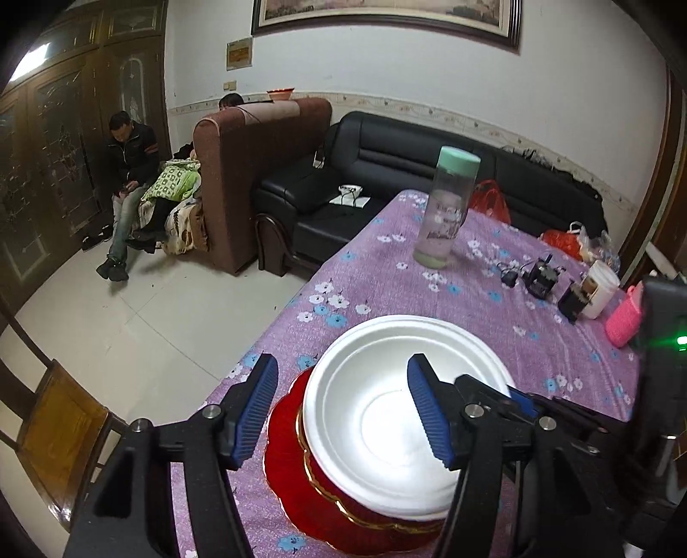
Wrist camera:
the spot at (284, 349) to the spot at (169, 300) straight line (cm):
137
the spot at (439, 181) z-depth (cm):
36
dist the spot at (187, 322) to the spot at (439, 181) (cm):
133
